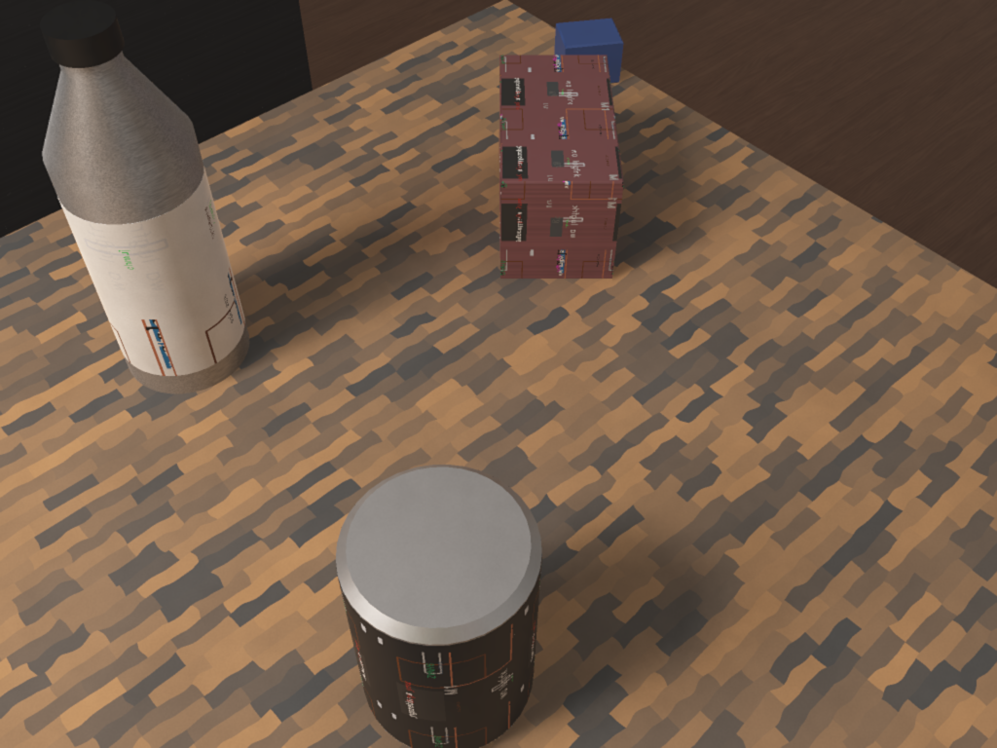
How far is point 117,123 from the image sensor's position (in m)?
0.44

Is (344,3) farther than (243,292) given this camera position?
Yes

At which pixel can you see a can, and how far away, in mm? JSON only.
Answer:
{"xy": [442, 604], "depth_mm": 352}

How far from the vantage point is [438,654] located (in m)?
0.35

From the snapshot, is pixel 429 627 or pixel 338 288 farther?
pixel 338 288

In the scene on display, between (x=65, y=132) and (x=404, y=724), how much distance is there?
285mm

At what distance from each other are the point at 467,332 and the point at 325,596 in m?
0.18

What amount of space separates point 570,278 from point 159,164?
0.821 feet

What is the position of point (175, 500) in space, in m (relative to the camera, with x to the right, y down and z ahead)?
(-0.159, 0.062, 0.510)

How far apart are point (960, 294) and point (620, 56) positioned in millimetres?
281

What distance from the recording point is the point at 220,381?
558 millimetres

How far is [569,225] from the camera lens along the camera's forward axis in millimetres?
578

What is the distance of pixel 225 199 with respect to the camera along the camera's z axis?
656 mm

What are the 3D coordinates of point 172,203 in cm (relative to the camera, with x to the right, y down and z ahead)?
(-14.7, -7.7, 46.6)

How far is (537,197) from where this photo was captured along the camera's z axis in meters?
0.56

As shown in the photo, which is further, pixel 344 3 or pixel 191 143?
pixel 344 3

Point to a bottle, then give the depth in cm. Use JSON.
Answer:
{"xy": [140, 207], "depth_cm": 45.8}

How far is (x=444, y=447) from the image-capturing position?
0.53 metres

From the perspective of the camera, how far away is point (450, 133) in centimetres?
70.1
